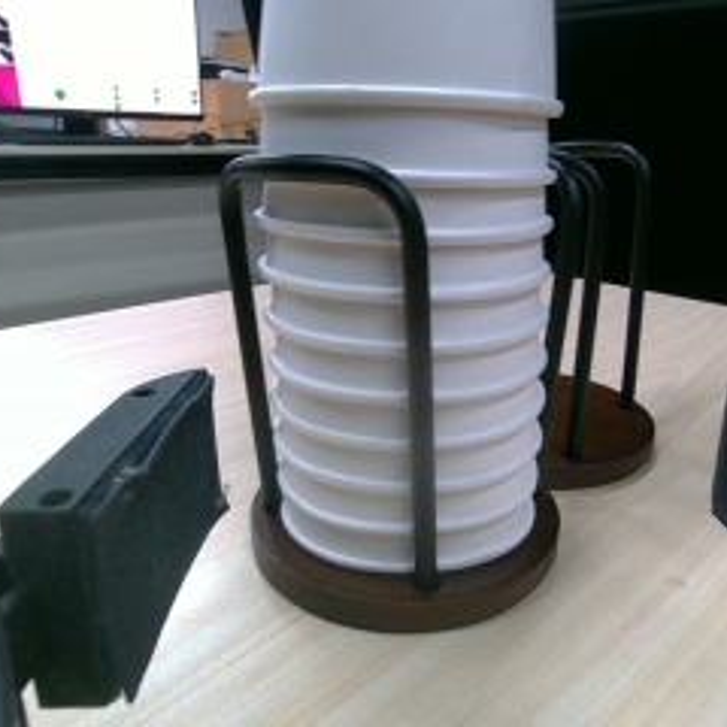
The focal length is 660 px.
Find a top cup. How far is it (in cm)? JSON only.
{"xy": [419, 43], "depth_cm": 14.9}
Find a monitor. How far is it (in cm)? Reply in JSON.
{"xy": [80, 62], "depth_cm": 147.3}
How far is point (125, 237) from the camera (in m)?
1.480
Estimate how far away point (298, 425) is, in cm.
18.7
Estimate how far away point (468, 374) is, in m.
0.173
